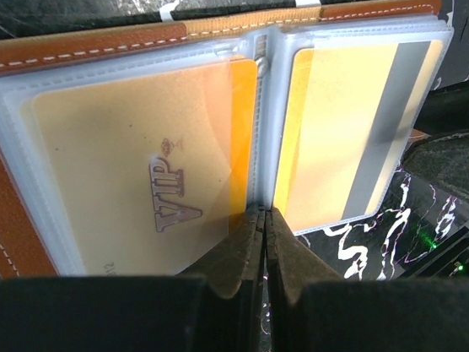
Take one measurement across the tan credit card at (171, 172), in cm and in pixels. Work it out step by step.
Physical size ≈ 5.2 cm
Endpoints: (60, 191), (249, 159)
Size in pixels = √((249 - 60)² + (191 - 159)²) = 192 px
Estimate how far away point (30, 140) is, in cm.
7.7
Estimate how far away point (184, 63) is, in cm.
8.6
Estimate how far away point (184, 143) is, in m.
0.099
